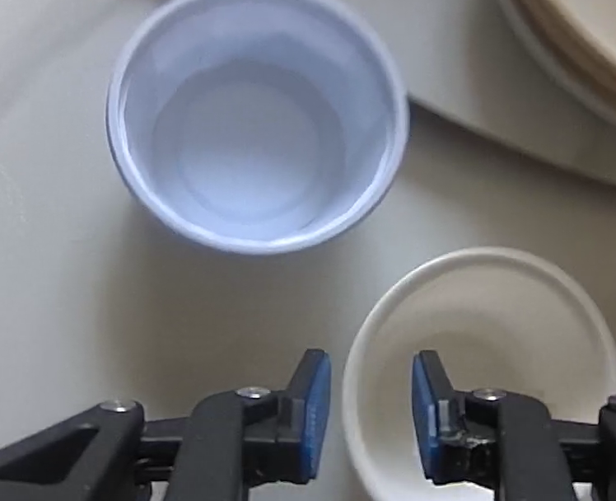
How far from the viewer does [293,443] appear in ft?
0.331

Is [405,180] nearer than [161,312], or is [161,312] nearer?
[161,312]

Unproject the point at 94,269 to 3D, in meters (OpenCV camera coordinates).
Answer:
(-0.091, 0.009, 0.255)

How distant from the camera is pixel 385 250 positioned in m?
0.280

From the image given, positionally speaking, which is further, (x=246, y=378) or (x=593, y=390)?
(x=246, y=378)

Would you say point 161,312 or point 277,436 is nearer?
point 277,436

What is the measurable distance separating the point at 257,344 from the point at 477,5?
20.2 cm

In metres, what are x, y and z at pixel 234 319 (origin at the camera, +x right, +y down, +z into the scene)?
(-0.031, 0.029, 0.262)

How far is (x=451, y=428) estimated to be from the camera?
4.15 inches

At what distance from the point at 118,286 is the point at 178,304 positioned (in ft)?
0.088

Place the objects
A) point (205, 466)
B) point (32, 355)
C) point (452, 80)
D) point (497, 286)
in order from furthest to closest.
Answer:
point (452, 80)
point (32, 355)
point (497, 286)
point (205, 466)

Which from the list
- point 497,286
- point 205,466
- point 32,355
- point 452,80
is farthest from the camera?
point 452,80

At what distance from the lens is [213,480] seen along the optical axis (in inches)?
3.11

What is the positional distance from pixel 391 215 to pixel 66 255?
147 mm

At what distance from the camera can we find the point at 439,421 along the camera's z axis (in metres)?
0.108

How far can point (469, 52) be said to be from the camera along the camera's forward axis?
0.950 ft

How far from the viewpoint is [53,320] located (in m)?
0.247

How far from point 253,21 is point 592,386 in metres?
0.204

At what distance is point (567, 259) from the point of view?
0.973 ft

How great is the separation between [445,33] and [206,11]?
119mm

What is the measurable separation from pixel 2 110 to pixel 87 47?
0.051m

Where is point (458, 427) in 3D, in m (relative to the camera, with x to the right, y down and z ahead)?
(0.026, 0.032, 0.106)

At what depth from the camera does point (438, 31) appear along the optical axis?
0.289 metres
